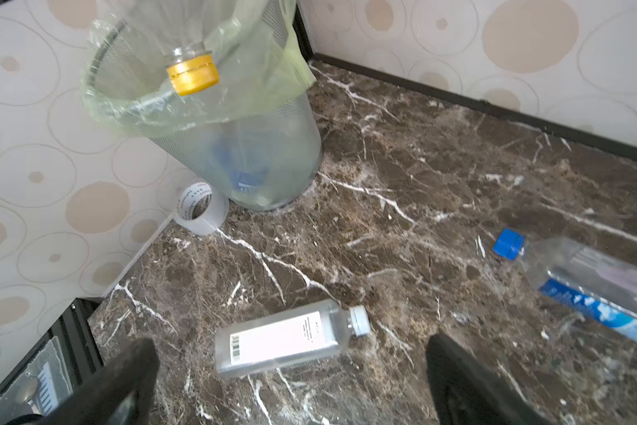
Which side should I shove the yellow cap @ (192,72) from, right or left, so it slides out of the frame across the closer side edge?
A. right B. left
A.
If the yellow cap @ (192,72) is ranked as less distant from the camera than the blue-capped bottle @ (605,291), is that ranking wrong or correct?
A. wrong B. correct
B.
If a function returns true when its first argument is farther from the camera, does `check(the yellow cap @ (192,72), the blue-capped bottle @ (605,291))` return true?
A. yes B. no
B.
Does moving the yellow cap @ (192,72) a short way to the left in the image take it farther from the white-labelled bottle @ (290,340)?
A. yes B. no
A.
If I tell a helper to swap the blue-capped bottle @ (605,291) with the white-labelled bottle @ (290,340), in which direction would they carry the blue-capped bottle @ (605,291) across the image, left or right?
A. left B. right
A.
